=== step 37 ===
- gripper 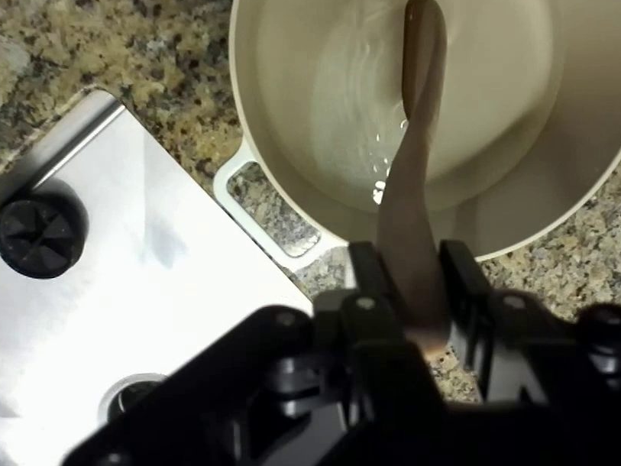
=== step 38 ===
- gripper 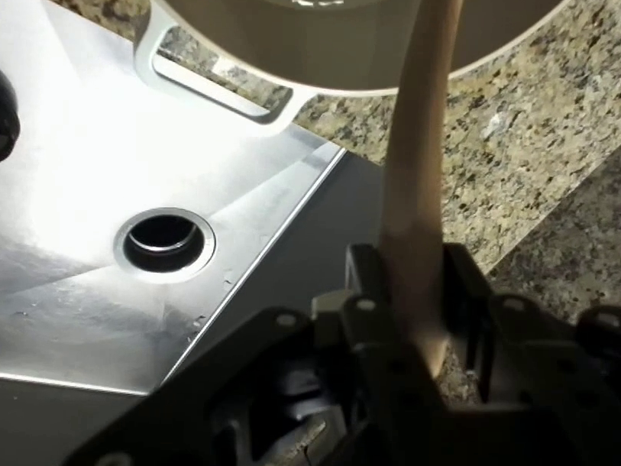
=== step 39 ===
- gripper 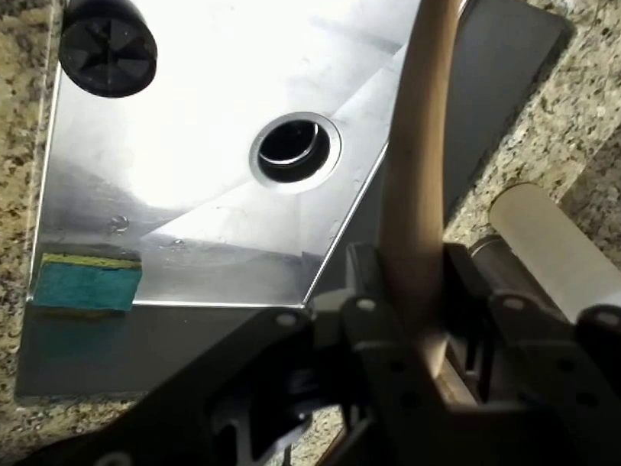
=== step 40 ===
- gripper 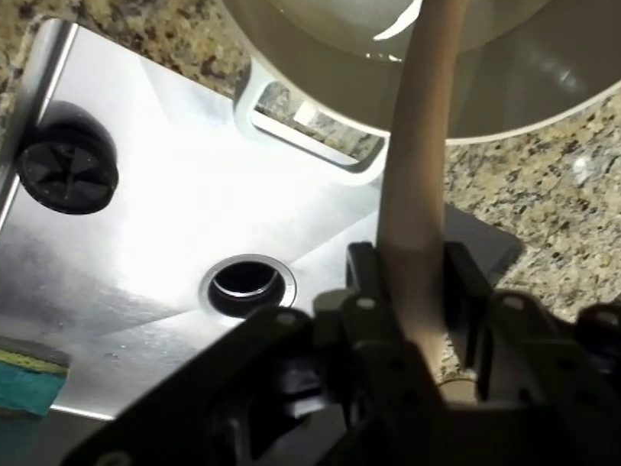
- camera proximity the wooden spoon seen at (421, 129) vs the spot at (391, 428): the spot at (391, 428)
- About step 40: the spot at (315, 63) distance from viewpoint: 0.27 m
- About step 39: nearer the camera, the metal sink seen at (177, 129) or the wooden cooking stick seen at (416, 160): the wooden cooking stick
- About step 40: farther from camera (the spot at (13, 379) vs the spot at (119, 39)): the spot at (13, 379)
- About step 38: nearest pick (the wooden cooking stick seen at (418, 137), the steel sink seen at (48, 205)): the wooden cooking stick
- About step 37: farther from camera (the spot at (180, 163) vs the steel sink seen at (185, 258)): the steel sink seen at (185, 258)
